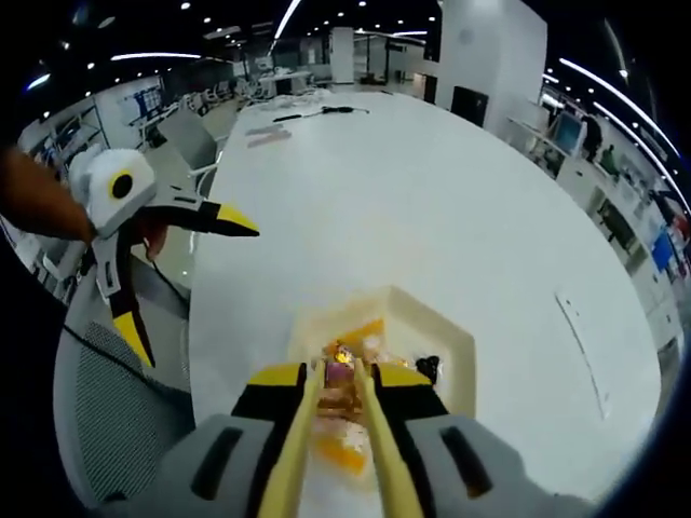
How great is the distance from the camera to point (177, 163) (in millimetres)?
2686

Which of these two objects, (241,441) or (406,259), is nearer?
(241,441)

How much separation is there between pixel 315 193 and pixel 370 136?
14.33 inches

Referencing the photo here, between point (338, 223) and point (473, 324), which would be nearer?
point (473, 324)

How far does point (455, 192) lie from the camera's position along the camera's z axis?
17.23 inches

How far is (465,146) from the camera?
641mm

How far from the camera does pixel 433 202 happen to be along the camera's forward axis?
1.347 feet

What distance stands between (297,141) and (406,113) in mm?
618

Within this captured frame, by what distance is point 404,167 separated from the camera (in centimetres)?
49.7

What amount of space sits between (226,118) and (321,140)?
483.6 cm

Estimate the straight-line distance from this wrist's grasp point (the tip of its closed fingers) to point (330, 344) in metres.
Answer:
0.116

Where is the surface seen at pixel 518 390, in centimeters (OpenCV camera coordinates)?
(22.6, 15.9, 19.0)

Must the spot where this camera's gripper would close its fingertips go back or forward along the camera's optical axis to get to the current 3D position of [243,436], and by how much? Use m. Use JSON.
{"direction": "back", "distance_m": 0.078}

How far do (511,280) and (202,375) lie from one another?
1.524ft

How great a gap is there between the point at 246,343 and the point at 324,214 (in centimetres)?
24.5

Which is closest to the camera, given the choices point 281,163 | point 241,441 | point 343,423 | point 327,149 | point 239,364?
point 241,441

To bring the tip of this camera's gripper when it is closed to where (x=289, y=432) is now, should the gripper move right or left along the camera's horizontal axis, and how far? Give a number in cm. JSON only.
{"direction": "left", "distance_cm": 2.7}

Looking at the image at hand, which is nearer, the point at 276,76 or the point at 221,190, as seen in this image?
the point at 221,190

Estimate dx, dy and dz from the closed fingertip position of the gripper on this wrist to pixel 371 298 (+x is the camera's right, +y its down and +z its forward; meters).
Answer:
(0.024, -0.017, 0.130)

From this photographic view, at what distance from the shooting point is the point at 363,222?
371 millimetres

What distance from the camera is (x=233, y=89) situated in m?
4.381

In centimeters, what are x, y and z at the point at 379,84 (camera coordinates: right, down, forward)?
(104.0, -493.4, 470.8)

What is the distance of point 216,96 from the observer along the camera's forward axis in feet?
14.152

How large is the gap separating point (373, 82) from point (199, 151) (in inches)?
234.65

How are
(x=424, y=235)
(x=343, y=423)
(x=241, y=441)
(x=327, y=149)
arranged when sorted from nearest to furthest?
1. (x=241, y=441)
2. (x=343, y=423)
3. (x=424, y=235)
4. (x=327, y=149)

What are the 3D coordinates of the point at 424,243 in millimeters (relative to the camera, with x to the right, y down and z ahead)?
(132, -34, 342)

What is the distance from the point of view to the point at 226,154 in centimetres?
59.7
